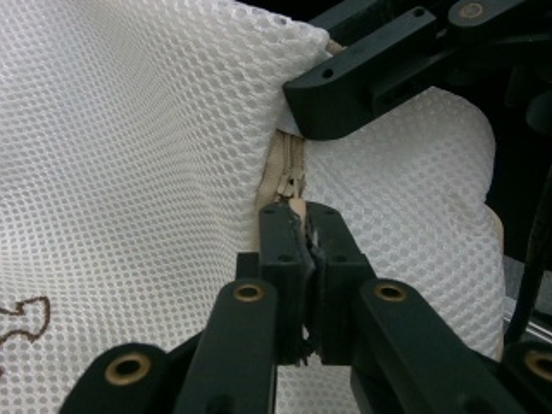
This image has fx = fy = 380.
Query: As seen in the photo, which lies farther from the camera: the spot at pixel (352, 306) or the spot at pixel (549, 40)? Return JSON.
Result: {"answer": "spot at pixel (549, 40)"}
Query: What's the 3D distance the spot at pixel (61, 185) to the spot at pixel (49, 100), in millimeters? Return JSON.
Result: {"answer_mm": 44}
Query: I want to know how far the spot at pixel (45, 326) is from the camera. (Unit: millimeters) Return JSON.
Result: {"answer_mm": 155}
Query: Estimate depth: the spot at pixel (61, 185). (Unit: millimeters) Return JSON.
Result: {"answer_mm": 188}
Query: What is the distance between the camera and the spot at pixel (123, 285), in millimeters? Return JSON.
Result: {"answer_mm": 176}
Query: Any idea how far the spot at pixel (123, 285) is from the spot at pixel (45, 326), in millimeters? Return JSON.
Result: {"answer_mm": 35}
